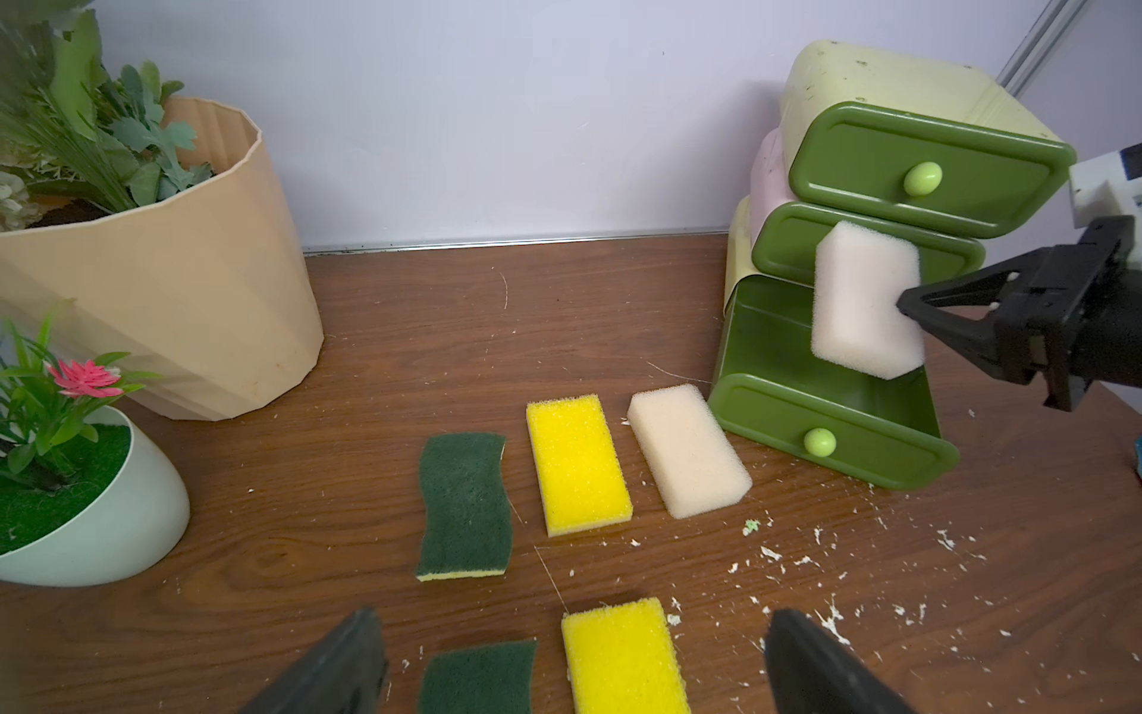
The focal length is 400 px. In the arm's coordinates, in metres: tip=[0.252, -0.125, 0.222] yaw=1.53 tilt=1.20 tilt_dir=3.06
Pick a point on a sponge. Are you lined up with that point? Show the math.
Sponge: at (861, 302)
Going straight down, the gripper lands at: (534, 711)
Offset right in the picture ~ 0.229 m
Offset up in the picture ~ 0.222 m
Picture right, in the arm's axes = (cos(yaw), sin(yaw)) = (cos(1.53), sin(1.53)) = (0.041, 0.999)
Picture up, in the arm's axes = (-sin(yaw), cos(yaw)) = (-0.999, 0.041)
Move = offset right * picture right + offset up * picture up = 0.229 * (0.041, 0.999) + 0.222 * (-0.999, 0.041) = (-0.212, 0.238) m
Target = tip + move = (0.252, -0.125) + (-0.212, 0.238) = (0.040, 0.113) m
Distance to move = sqrt((-0.212)**2 + 0.238**2) = 0.319 m
Lined up (within 0.02 m)? 0.319 >= 0.02, so no
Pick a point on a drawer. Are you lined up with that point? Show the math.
Drawer: at (828, 433)
Going straight down, the gripper lands at: (534, 711)
Offset right in the picture ~ 0.246 m
Offset up in the picture ~ 0.181 m
Picture right, in the arm's axes = (cos(yaw), sin(yaw)) = (cos(1.53), sin(1.53)) = (0.041, 0.999)
Picture up, in the arm's axes = (-sin(yaw), cos(yaw)) = (-0.999, 0.041)
Move = offset right * picture right + offset up * picture up = 0.246 * (0.041, 0.999) + 0.181 * (-0.999, 0.041) = (-0.171, 0.253) m
Target = tip + move = (0.252, -0.125) + (-0.171, 0.253) = (0.081, 0.128) m
Distance to move = sqrt((-0.171)**2 + 0.253**2) = 0.305 m
Lined up (within 0.02 m)? 0.305 >= 0.02, so no
